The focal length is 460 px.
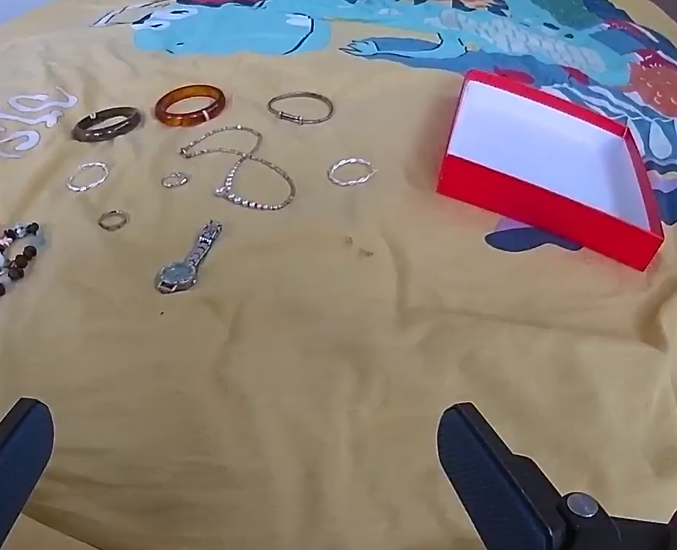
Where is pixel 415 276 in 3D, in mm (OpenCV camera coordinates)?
(51, 1, 302)

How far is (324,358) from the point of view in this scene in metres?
0.249

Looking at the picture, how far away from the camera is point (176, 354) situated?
0.781 feet

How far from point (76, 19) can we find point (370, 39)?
2.001 ft

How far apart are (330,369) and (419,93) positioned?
0.372m

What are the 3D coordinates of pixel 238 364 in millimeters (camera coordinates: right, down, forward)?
(-52, 48, 240)

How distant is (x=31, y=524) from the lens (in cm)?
15.4

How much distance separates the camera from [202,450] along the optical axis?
20.1 cm

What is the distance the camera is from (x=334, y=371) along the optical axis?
0.799 feet

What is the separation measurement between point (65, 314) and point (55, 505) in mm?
121

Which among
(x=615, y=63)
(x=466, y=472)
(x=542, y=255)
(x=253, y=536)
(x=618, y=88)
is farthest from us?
(x=615, y=63)

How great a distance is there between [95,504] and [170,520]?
0.037 metres

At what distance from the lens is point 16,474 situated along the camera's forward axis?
0.069 meters

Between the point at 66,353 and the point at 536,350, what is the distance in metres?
0.271

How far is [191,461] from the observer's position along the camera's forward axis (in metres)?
0.197

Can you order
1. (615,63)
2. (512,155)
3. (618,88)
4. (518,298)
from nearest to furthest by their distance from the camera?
(518,298)
(512,155)
(618,88)
(615,63)

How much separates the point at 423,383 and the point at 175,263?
0.567 ft

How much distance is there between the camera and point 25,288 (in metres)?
0.252

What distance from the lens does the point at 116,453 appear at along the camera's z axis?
7.51 inches

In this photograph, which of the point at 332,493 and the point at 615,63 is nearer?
the point at 332,493

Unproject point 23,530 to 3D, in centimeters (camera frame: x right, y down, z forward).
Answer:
(-13.6, 12.0, 15.0)

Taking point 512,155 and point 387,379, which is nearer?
point 387,379

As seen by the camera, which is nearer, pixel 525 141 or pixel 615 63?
pixel 525 141
